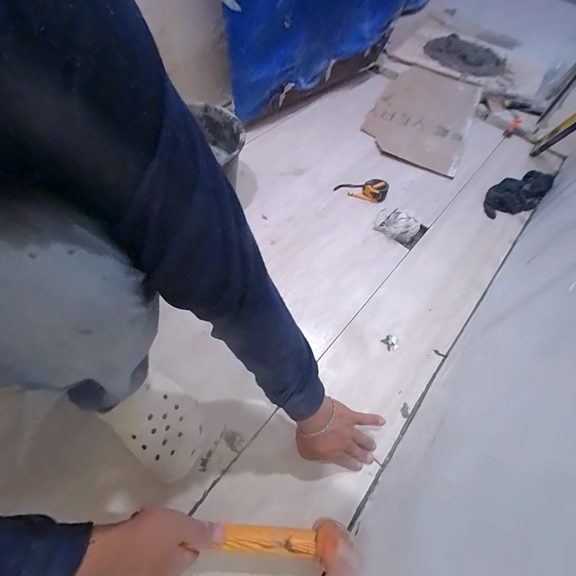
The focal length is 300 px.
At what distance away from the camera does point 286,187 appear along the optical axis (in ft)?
3.019

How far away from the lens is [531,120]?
43.24 inches

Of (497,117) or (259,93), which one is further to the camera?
(497,117)

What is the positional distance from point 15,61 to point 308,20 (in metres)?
0.865

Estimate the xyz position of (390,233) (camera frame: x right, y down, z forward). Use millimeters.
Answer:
(272, -144, 783)

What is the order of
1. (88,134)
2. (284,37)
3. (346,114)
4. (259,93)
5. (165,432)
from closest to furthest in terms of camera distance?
(88,134) → (165,432) → (284,37) → (259,93) → (346,114)

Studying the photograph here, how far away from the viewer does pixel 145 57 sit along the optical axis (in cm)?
15.8

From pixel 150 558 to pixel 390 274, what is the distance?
660mm

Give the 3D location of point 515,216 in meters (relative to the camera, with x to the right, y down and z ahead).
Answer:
(0.660, -0.208, 0.859)

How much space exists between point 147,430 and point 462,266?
78.8 cm

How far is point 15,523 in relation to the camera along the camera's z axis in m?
0.283

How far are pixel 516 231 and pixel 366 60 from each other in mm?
873

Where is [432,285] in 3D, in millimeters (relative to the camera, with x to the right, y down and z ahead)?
(354, -6, 725)

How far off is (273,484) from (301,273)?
439 mm

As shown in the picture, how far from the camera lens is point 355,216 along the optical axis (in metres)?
0.842

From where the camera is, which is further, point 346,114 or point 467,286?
point 346,114

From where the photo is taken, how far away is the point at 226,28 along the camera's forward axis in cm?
78.1

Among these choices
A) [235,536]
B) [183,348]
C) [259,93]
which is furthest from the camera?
[259,93]

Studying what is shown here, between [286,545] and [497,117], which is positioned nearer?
[286,545]

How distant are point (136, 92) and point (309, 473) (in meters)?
0.550

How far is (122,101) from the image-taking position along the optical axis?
180mm

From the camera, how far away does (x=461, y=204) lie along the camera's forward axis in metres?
0.871

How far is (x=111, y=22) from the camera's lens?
150mm
